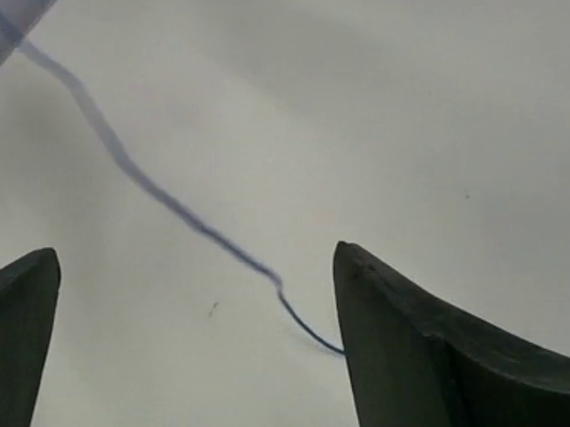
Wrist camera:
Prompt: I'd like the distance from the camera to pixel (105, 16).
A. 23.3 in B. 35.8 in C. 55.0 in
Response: A

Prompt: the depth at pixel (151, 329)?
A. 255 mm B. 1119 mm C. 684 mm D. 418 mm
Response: D

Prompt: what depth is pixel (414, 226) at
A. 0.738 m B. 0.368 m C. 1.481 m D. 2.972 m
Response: B

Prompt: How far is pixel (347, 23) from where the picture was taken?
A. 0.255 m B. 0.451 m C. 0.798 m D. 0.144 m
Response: B

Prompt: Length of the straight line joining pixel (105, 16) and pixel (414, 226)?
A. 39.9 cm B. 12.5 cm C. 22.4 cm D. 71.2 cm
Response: A

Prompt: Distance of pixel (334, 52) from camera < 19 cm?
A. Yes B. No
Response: B

